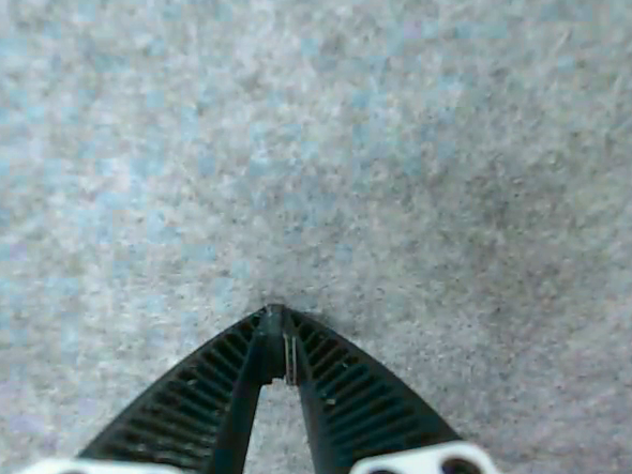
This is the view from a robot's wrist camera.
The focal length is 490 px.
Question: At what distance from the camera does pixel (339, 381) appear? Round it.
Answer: From the lens, pixel (339, 381) is about 9 cm away.

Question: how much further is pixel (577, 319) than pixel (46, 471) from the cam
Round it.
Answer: Taking pixel (46, 471) as the reference, pixel (577, 319) is farther away by 5 cm.

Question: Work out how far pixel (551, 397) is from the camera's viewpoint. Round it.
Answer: The camera sees pixel (551, 397) at a depth of 13 cm.

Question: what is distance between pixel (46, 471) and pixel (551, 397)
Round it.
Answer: The direct distance between pixel (46, 471) and pixel (551, 397) works out to 12 cm.

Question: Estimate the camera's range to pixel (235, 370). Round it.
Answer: Pixel (235, 370) is at a depth of 10 cm.

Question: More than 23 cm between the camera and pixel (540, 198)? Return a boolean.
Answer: False

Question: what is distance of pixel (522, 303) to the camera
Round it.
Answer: The camera sees pixel (522, 303) at a depth of 12 cm.

